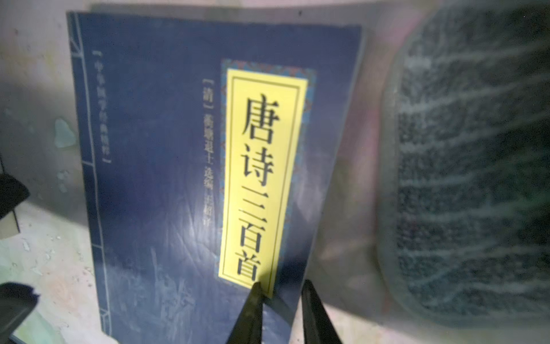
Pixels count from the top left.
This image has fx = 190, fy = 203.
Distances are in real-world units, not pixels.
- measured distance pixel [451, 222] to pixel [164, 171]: 4.7 in
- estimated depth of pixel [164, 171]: 3.5 in
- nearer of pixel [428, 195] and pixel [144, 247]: pixel [428, 195]
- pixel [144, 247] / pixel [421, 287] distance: 5.4 in
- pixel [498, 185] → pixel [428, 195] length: 0.8 in
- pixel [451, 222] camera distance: 2.9 in
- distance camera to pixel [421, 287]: 3.2 in
